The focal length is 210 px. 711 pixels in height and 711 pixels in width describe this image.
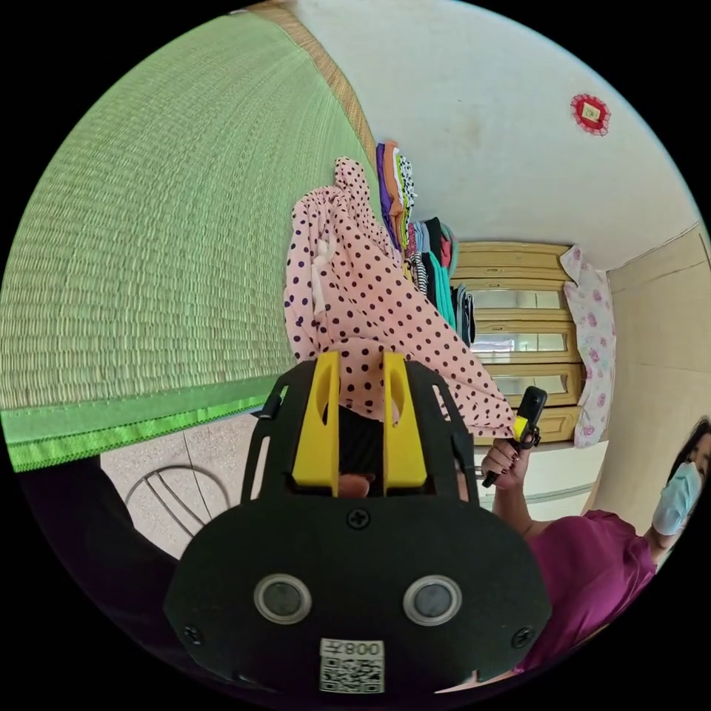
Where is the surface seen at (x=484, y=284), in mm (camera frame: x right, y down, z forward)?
(1252, -768, 1751)

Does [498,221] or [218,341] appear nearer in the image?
[218,341]

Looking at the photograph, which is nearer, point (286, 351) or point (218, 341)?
point (218, 341)

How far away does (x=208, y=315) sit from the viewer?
15.0cm

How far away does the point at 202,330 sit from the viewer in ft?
0.475

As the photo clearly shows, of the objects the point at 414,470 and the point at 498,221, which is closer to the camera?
the point at 414,470

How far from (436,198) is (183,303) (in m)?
1.808

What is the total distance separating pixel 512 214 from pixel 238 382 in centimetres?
221.9

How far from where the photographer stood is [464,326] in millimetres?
1439

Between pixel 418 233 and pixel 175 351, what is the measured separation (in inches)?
68.27

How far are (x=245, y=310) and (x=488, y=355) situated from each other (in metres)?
2.177

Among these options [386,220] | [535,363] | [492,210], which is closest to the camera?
[386,220]

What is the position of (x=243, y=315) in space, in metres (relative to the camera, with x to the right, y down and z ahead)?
(-0.116, -0.047, 0.190)

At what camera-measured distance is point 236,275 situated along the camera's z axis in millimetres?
180

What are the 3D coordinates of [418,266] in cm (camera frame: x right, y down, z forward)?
(24.3, -38.3, 77.2)

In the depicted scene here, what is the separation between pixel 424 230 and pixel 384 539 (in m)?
1.844

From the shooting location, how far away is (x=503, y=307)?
1742 mm

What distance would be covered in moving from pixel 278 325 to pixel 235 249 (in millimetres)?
103

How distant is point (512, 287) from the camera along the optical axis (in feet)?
5.427

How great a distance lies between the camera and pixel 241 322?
0.188 m

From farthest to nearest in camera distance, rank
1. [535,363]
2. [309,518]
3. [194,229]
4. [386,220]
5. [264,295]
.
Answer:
[535,363]
[386,220]
[264,295]
[194,229]
[309,518]

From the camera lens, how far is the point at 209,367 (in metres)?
0.152

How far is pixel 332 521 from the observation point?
4.6 centimetres
